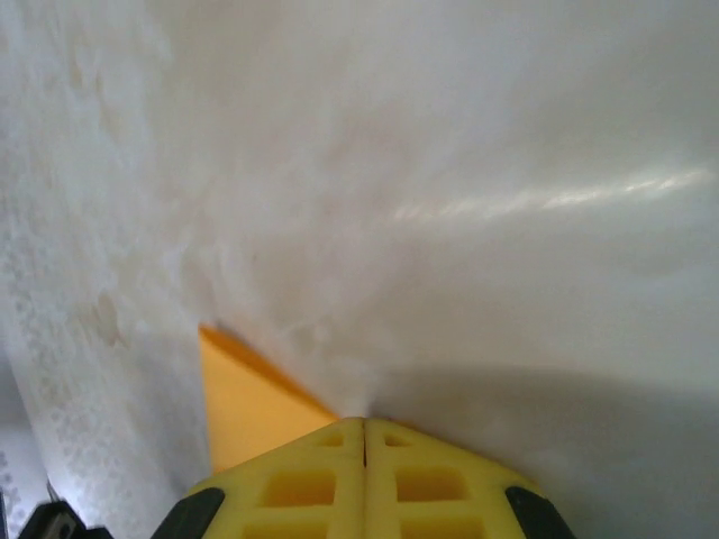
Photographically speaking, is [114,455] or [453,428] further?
[114,455]

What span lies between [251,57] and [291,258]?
42 mm

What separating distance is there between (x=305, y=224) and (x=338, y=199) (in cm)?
1.2

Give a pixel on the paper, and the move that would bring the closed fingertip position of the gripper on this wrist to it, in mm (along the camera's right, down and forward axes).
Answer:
[242, 404], offset (-35, 2, 34)

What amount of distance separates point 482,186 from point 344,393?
0.183 feet

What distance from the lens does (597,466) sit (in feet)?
0.203

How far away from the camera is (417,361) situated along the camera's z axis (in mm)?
80

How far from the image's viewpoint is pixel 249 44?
0.293 ft

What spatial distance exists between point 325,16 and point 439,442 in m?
0.076

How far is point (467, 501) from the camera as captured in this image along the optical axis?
0.198 ft

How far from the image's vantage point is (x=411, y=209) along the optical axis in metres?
0.072

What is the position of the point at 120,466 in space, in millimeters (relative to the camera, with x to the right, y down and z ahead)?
(-151, 122, 277)

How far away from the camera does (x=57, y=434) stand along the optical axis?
1.461 feet

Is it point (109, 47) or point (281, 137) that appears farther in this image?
point (109, 47)

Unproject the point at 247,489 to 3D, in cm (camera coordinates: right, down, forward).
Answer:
(-1.6, 3.1, 6.4)

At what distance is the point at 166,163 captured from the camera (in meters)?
0.127

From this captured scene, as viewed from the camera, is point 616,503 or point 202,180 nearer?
point 616,503

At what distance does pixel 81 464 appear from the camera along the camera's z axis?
1.266ft
